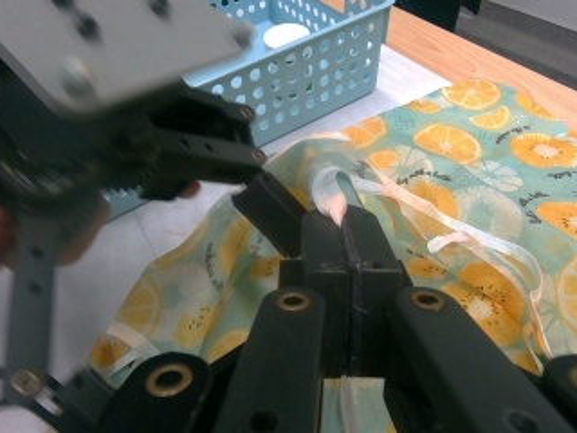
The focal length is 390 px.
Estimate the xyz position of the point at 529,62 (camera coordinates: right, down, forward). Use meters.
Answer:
(0.879, -0.563, 1.392)

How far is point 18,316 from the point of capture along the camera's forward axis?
103mm

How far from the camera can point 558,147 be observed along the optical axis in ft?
0.919

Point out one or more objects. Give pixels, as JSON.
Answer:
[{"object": "whitish ribbon handle", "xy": [478, 244]}]

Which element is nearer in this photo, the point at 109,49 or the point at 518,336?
the point at 109,49

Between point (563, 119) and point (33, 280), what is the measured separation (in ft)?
1.320

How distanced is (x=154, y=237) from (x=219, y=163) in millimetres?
154

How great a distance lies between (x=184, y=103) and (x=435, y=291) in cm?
12.3

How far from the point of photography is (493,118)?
309 mm

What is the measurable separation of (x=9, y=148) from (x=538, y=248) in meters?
0.237

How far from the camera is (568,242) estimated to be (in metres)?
0.204

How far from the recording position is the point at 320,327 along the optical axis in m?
0.063

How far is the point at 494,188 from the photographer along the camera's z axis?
249 mm

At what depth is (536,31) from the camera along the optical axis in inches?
57.43

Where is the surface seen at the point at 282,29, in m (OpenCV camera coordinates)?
(-0.005, -0.160, 0.336)

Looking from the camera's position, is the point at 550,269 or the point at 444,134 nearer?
the point at 550,269

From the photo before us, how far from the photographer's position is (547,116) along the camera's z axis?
12.12 inches

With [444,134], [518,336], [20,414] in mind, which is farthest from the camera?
[444,134]
